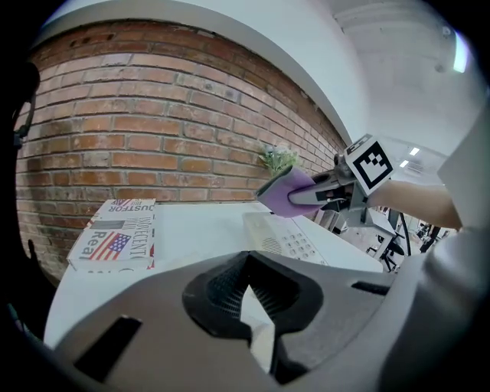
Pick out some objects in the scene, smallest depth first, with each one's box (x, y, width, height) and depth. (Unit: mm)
1. white telephone: [243, 212, 85, 53], 267 mm
2. green potted plant: [260, 145, 39, 32], 480 mm

